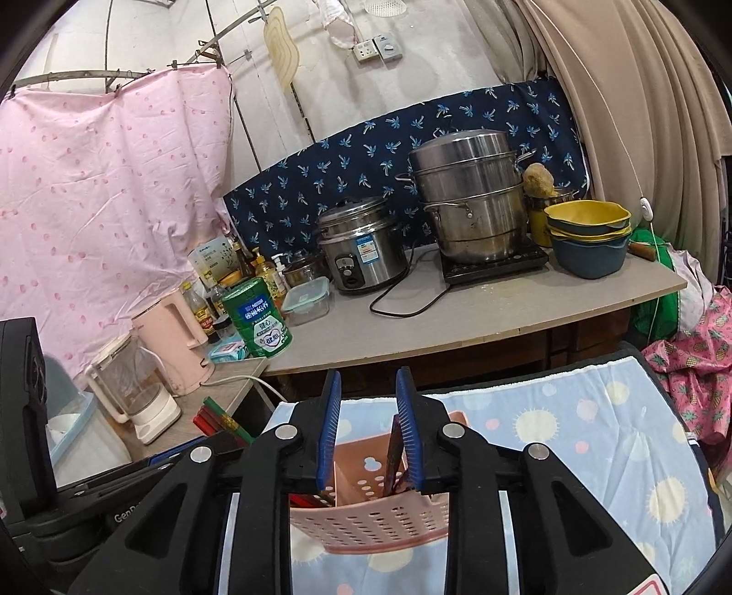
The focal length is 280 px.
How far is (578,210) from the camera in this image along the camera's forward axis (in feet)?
1.918

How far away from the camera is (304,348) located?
2.243ft

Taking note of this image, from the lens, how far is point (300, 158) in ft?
3.123

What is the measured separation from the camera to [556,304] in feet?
1.613

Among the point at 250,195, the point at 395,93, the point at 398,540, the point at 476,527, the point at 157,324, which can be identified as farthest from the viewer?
the point at 250,195

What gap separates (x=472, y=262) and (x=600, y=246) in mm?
330

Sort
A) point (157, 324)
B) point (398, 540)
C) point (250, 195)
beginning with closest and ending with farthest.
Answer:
point (398, 540), point (157, 324), point (250, 195)

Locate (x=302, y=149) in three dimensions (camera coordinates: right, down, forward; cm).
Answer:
(-27.5, -66.0, 103.3)

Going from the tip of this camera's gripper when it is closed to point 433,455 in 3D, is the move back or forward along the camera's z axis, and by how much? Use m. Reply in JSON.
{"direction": "back", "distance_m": 0.058}

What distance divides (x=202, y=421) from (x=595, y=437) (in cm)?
44.1

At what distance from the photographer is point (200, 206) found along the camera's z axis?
941 millimetres

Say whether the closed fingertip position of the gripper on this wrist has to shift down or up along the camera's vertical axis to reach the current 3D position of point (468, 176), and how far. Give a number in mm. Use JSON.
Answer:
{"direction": "up", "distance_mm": 331}

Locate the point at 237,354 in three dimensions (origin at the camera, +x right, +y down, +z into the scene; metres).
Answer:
(-0.350, 0.127, 0.698)

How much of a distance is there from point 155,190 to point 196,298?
44.7 cm

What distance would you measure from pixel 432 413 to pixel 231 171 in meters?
1.386

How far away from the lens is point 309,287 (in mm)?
880

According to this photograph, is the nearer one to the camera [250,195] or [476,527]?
[476,527]

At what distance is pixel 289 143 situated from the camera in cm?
102.6

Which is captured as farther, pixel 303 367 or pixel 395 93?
pixel 395 93

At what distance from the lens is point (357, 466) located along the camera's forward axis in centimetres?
24.4

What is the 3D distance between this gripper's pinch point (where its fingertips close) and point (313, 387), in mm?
591

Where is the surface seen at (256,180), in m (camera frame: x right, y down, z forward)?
(-0.459, -0.525, 1.023)

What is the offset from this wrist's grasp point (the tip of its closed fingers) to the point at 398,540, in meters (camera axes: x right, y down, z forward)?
(0.031, 0.205, 0.091)

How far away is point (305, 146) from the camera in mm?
1025

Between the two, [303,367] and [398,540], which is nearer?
[398,540]

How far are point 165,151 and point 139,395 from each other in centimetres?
85.2

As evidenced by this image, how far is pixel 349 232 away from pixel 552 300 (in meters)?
0.554
